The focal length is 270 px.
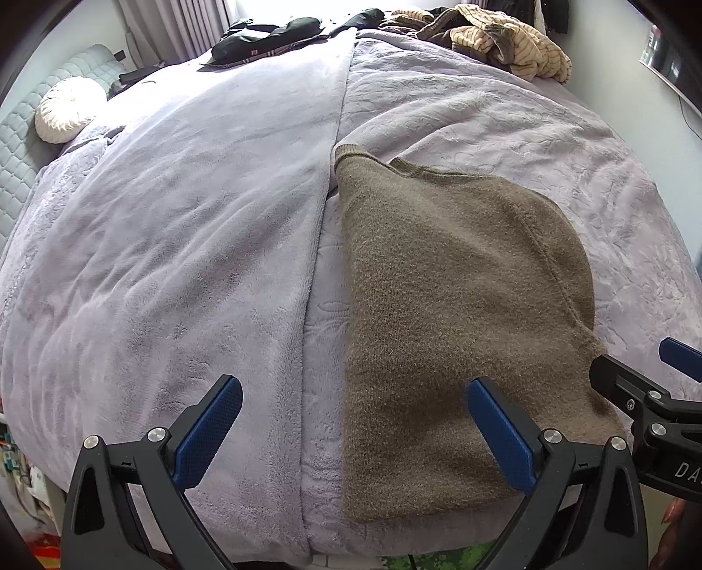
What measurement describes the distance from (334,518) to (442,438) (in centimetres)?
8.9

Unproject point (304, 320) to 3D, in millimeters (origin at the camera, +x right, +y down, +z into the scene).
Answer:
(-38, 17, 208)

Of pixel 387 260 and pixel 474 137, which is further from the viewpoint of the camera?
pixel 474 137

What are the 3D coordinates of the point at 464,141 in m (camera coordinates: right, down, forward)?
(0.153, -0.217, 0.304)

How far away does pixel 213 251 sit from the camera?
0.227 m

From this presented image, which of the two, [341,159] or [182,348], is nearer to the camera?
[182,348]

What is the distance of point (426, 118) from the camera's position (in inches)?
12.18

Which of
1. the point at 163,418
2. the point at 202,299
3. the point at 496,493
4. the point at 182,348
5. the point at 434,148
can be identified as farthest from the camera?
the point at 434,148

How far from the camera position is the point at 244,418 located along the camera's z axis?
0.168 m

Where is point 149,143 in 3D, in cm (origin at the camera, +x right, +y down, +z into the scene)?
(-35.4, -27.1, 30.9)

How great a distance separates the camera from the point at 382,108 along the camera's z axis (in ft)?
1.111

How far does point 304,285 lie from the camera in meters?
0.213

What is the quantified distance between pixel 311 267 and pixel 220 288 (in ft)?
0.273

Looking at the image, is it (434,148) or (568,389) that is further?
(434,148)

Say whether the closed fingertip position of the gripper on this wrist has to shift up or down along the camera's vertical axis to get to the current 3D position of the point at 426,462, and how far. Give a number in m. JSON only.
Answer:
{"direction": "down", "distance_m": 0.055}

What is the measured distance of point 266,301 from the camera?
0.695 feet

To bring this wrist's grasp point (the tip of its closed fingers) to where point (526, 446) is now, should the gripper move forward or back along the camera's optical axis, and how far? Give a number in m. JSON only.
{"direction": "back", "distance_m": 0.070}

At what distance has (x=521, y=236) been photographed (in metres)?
0.185

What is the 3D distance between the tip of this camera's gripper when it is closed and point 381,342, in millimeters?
23

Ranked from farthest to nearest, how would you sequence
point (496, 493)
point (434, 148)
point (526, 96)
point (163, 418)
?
point (526, 96) > point (434, 148) > point (163, 418) > point (496, 493)

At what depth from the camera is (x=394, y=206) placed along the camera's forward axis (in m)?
0.179

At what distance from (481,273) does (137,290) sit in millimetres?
304

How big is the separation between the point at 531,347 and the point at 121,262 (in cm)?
40.2

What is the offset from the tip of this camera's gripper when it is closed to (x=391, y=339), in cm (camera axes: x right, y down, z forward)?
(2.1, -1.3, 1.2)

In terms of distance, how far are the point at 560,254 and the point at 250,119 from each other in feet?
1.422

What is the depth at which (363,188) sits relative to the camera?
0.192 meters

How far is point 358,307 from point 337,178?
133 mm
